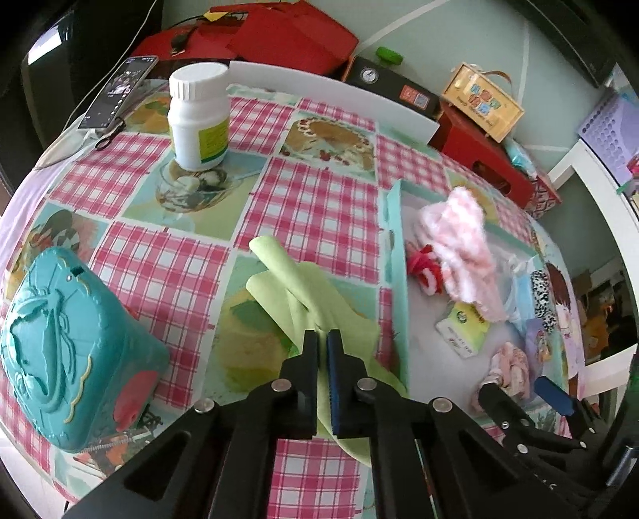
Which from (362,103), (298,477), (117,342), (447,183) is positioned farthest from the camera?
(362,103)

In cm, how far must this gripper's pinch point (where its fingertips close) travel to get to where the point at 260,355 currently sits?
4.8

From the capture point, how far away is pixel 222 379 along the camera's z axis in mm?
140

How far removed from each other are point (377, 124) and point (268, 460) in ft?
1.35

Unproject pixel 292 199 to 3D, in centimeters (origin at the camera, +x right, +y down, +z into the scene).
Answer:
(-2.4, -7.0, 21.9)

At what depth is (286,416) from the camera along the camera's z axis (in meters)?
0.06

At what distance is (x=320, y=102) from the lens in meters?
0.32

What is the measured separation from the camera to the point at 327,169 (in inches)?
9.85

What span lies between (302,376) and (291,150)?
24.6 centimetres

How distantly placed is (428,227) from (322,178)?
11.8 cm

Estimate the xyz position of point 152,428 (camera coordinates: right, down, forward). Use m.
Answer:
(-0.110, 0.102, 0.111)

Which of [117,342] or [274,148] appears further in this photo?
[274,148]

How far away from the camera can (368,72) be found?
11.96 inches

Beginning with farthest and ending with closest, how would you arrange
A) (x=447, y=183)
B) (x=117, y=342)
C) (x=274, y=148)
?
(x=447, y=183), (x=274, y=148), (x=117, y=342)

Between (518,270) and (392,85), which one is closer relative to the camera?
(518,270)

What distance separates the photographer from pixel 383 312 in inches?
7.50

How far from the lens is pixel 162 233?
16.9 cm

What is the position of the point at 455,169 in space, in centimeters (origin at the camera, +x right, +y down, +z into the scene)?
(23.4, -18.1, 34.5)

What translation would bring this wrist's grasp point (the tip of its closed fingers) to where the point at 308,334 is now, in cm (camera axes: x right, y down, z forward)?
(-0.4, -0.9, -2.6)

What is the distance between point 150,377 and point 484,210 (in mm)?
454

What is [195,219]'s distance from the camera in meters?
0.18

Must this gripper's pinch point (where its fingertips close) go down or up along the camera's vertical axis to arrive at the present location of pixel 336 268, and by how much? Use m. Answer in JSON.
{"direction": "up", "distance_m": 0.040}

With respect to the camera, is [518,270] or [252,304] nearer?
[252,304]

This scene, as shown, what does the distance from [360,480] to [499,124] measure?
720 mm

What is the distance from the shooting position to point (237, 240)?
185mm

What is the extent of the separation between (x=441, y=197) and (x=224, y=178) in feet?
0.76

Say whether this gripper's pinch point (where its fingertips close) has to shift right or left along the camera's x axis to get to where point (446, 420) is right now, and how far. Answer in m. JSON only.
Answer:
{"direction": "right", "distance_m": 0.035}
